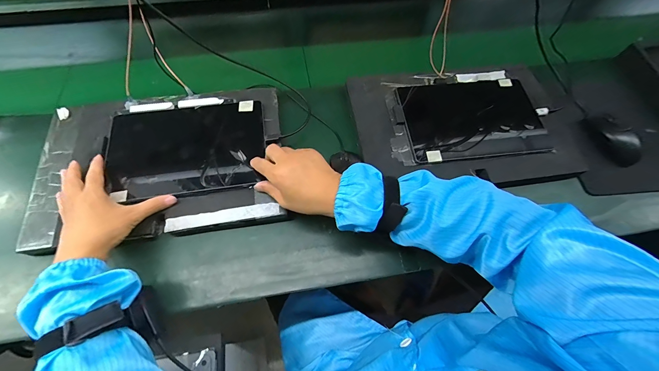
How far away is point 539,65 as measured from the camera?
626 mm

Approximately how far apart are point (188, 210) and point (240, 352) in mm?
438

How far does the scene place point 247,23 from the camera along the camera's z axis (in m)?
0.853

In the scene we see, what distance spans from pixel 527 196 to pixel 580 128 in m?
0.174

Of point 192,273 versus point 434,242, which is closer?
point 434,242

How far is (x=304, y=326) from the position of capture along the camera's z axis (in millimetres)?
581

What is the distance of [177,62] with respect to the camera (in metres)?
0.718

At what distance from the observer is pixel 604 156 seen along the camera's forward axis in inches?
21.03

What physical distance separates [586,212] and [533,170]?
14.6cm

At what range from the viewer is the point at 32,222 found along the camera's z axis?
0.423m

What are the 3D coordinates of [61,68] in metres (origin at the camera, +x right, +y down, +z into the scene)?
(-0.575, -0.250, 0.611)

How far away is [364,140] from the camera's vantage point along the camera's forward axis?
51.0 cm

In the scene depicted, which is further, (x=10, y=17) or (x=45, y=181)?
(x=10, y=17)

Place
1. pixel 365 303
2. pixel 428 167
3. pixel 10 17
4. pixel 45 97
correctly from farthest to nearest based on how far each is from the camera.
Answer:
pixel 365 303 > pixel 10 17 > pixel 45 97 > pixel 428 167

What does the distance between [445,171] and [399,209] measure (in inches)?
6.74

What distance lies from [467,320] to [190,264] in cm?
43.2

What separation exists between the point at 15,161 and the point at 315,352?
0.641m

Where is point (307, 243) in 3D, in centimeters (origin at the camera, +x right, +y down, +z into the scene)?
(-3.5, 9.1, 45.0)

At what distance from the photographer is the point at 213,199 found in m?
0.446

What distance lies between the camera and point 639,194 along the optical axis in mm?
479

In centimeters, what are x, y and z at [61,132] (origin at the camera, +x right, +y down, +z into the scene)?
(-45.8, -9.1, 48.7)

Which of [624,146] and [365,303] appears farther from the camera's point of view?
[365,303]

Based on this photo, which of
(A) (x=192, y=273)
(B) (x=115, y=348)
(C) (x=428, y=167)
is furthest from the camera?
(C) (x=428, y=167)
